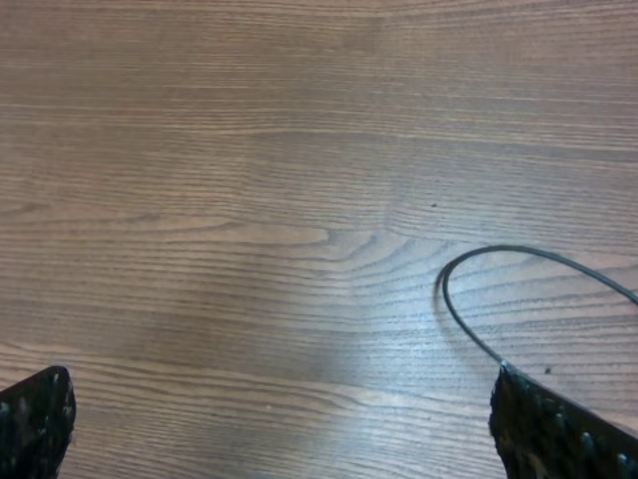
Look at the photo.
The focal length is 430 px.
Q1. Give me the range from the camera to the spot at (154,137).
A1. About 38.3 cm.

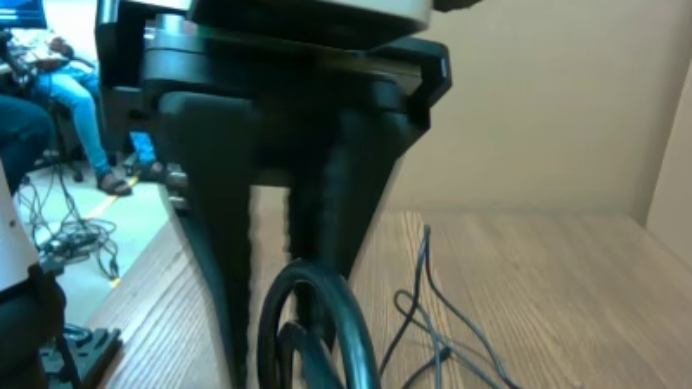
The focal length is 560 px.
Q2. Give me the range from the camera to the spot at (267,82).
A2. About 14.8 cm.

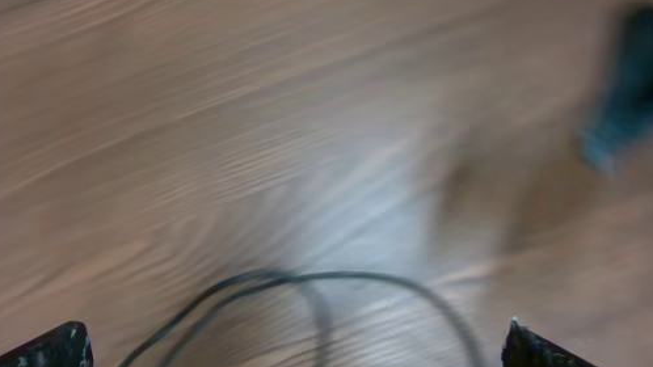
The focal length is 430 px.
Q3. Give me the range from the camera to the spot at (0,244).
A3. About 33.9 cm.

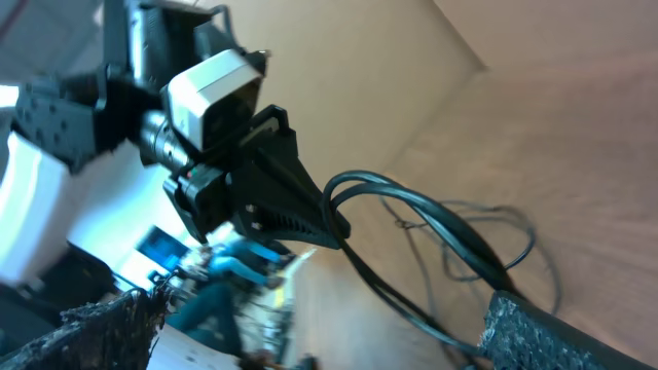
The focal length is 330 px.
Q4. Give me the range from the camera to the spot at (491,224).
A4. About 50.4 cm.

